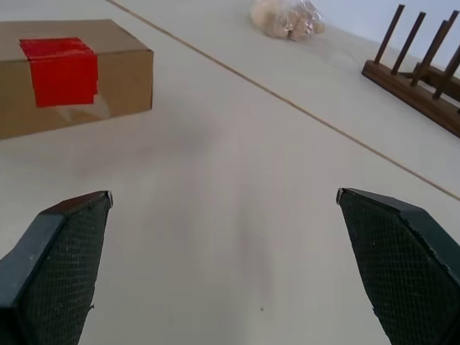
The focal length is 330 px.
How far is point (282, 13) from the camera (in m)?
0.448
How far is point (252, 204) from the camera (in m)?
0.199
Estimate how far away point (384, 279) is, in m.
0.079
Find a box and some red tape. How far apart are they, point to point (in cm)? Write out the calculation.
Box: at (24, 78), depth ≈ 19.5 cm
Red tape: at (63, 62), depth ≈ 20.2 cm
Gap in the image plane ≈ 2.3 cm
Depth gap = 20.2 - 19.5 = 0.7 cm
Total distance = √(gap in the image plane² + depth gap²) = √(2.3² + 0.7²) = 2.4 cm
